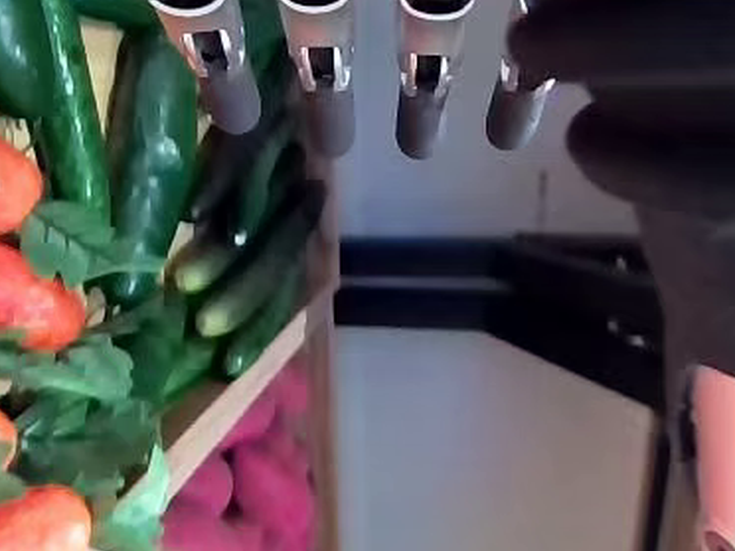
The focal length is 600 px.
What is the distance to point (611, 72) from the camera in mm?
57

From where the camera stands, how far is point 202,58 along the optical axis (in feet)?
0.48

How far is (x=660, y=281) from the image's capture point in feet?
0.26

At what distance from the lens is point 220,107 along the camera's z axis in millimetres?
169

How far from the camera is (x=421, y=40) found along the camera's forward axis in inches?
6.01

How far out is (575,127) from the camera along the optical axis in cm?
7.5

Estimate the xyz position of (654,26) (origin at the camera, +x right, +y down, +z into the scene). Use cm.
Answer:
(2.6, -2.3, 5.0)

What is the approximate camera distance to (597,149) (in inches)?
2.67

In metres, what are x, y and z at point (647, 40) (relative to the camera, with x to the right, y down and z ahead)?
(0.026, -0.022, 0.051)

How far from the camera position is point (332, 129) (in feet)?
0.61

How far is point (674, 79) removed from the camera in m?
0.05

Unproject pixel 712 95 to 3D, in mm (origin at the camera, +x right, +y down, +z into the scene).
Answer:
(33, -17, 52)
